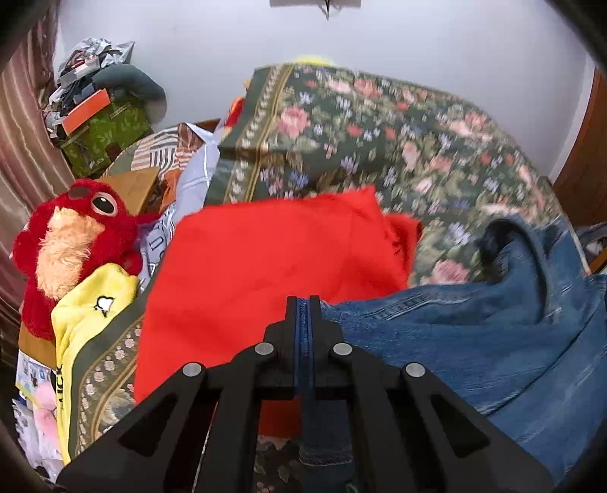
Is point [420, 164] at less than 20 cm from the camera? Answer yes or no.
No

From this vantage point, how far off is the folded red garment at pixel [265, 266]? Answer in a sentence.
The scene depth at the folded red garment at pixel [265, 266] is 18.4 cm.

